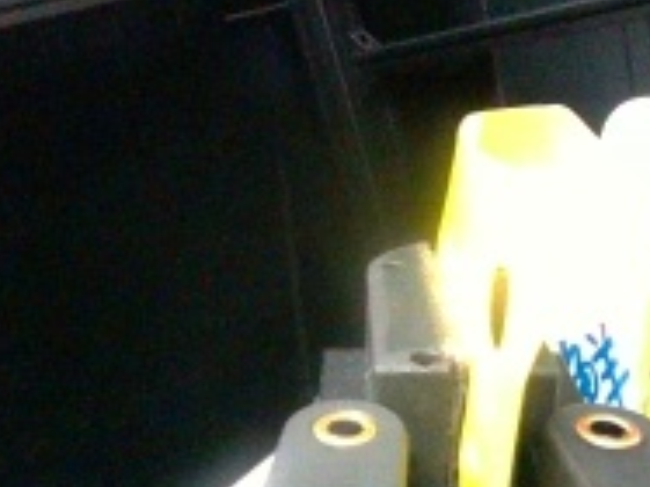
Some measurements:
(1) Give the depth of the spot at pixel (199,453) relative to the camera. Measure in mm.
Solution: 1193
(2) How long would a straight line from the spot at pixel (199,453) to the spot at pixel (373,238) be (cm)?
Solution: 47.5
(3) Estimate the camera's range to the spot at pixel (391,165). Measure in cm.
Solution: 135.5
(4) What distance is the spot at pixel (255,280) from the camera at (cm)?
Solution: 125.7
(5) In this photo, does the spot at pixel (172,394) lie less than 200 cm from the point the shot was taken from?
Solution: yes
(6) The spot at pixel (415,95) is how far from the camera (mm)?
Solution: 1404
